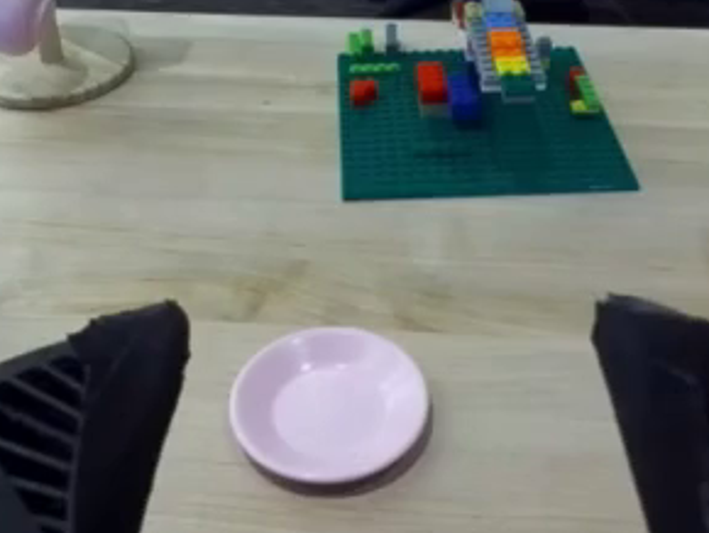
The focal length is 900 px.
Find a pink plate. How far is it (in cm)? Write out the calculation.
Pixel: (328, 409)
Opposite edges: (231, 405), (429, 405)
Size in the image = 429 - 231 = 198 px
Actual size ≈ 7.9 cm
Depth = focal length · actual size / size in the image = 900 · 7.9 / 198 = 35.9 cm
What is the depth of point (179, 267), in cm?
43.6
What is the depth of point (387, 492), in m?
0.336
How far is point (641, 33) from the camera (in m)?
0.627
